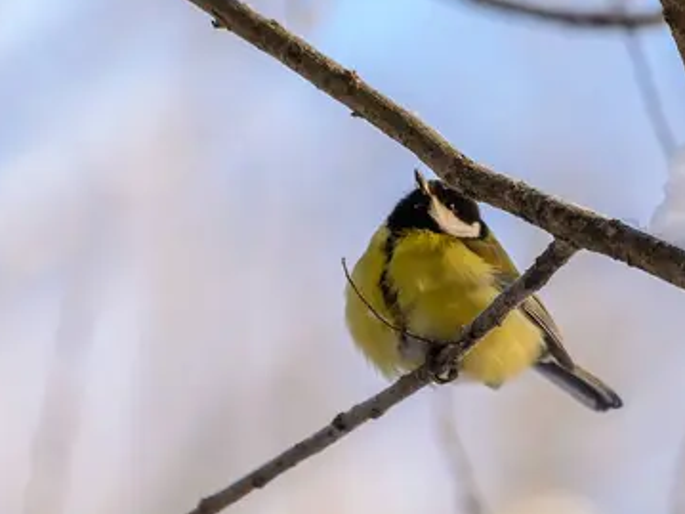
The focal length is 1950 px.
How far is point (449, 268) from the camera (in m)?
0.690
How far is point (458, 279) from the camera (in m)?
0.685
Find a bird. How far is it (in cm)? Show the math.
Position in the image: (451, 295)
Opposite edges: (371, 239), (609, 409)
Apparent span = sqrt((609 - 371)**2 + (409 - 239)**2) = 292 px
Actual span ~ 10.5 cm
Distance = focal length * actual span / apparent span = 1950 * 10.5 / 292 = 70.1 cm
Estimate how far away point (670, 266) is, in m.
0.415
